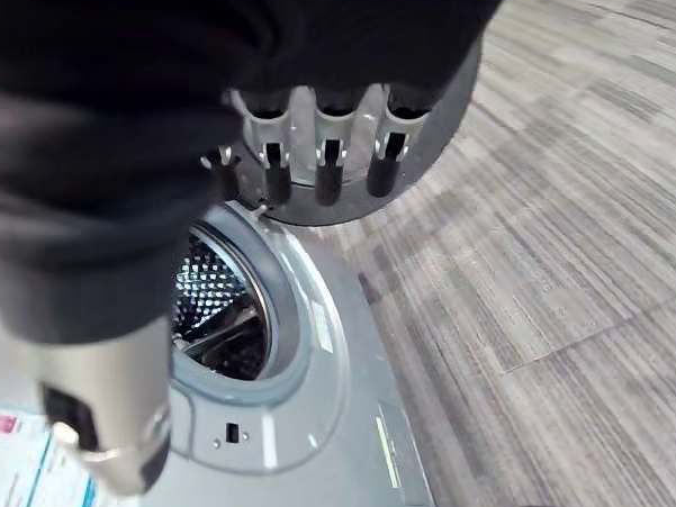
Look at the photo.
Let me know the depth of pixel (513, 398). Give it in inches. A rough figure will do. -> 20in
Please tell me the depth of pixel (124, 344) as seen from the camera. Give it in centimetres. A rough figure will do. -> 7cm
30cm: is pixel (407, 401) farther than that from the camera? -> yes
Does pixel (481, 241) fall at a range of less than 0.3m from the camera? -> no
